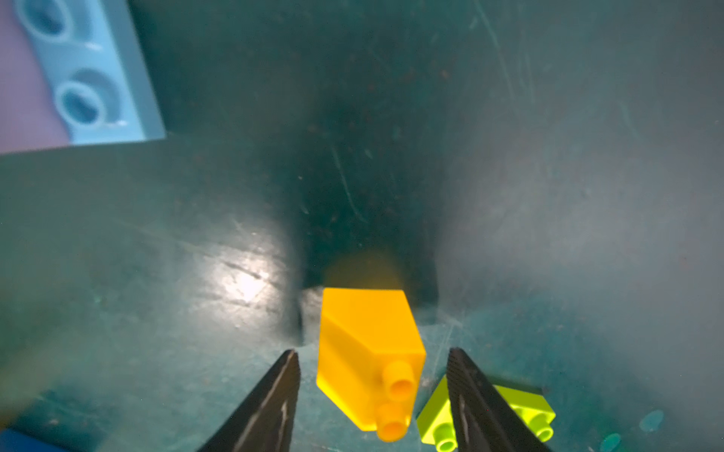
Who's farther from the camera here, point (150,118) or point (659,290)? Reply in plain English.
It would be point (659,290).
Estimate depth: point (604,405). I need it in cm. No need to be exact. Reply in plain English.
15 cm or so.
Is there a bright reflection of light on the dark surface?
Yes, there is a bright glare on the left side of the surface.
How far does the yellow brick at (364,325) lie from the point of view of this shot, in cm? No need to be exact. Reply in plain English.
Close to 8 cm.
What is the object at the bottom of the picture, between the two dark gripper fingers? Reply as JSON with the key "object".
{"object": "yellow-orange toy building block"}
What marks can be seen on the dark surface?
Thin, light scratches
